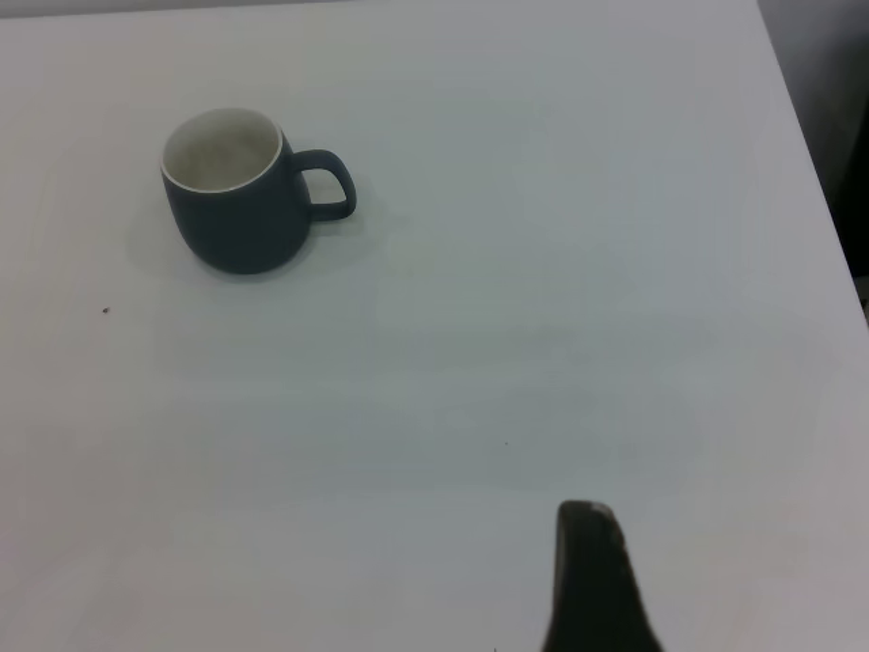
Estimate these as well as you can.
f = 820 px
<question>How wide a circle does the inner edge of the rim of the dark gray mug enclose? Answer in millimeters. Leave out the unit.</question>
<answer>74</answer>
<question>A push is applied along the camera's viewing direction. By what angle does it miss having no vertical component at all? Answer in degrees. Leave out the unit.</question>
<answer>57</answer>
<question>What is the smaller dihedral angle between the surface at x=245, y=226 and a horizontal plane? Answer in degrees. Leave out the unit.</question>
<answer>89</answer>
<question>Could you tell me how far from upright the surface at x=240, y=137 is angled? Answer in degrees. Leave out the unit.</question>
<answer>36</answer>
